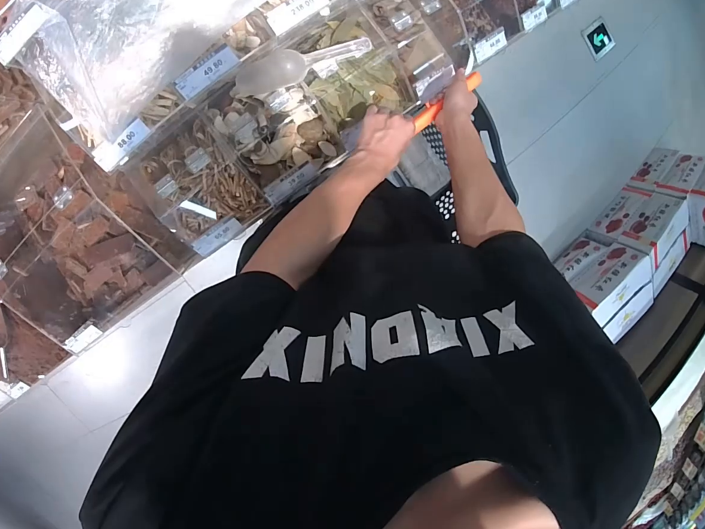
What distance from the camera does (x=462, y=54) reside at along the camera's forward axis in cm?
72.7

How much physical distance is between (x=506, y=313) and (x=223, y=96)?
0.538m

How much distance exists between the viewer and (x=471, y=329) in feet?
1.014

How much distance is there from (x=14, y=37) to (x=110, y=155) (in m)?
0.248

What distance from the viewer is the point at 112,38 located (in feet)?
1.142

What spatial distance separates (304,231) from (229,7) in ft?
1.117

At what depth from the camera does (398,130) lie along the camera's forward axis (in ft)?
1.704

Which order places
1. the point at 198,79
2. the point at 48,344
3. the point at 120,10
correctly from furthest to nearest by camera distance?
the point at 48,344 > the point at 198,79 > the point at 120,10

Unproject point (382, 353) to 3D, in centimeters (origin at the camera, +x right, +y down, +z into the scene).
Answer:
(2.4, 6.6, 26.9)

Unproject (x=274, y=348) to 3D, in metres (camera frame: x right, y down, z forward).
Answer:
(-0.056, 0.063, 0.265)

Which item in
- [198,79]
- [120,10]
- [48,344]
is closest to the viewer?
[120,10]

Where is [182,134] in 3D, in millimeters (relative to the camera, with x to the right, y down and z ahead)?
(-307, -239, 597)

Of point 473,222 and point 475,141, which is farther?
point 475,141

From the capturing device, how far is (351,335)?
0.907ft

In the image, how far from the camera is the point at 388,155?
52.3 centimetres

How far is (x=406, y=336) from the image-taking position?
0.920 ft

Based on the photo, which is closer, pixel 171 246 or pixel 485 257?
pixel 485 257

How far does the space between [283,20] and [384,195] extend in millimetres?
318

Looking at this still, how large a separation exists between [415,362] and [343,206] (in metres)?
0.241

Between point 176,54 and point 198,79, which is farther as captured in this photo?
point 198,79

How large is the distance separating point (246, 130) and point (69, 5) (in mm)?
359

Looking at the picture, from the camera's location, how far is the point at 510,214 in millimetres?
425

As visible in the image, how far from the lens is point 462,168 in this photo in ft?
1.608
